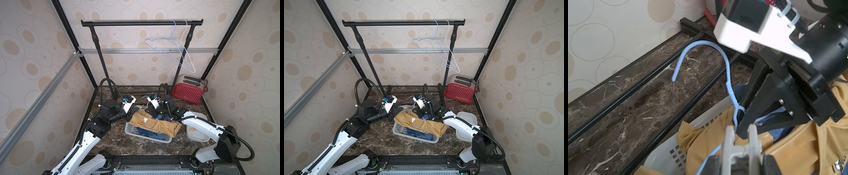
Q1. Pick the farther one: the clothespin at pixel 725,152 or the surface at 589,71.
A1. surface at 589,71

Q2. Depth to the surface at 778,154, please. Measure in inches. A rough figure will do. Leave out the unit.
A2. 11

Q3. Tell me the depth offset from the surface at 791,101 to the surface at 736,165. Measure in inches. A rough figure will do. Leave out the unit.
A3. -3

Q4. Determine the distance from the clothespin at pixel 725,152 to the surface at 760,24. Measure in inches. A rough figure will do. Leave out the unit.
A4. 4

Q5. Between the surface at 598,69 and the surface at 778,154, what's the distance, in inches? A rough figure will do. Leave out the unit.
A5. 22

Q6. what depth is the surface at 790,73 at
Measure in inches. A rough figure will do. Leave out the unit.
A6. 7

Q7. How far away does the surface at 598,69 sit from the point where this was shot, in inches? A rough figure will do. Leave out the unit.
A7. 25

